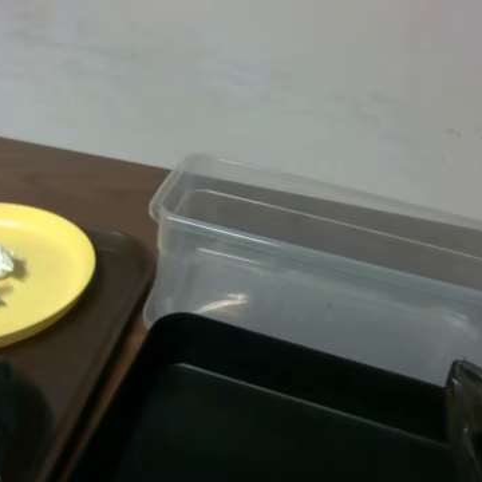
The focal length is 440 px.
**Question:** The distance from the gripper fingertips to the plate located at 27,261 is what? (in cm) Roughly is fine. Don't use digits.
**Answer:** thirty-three centimetres

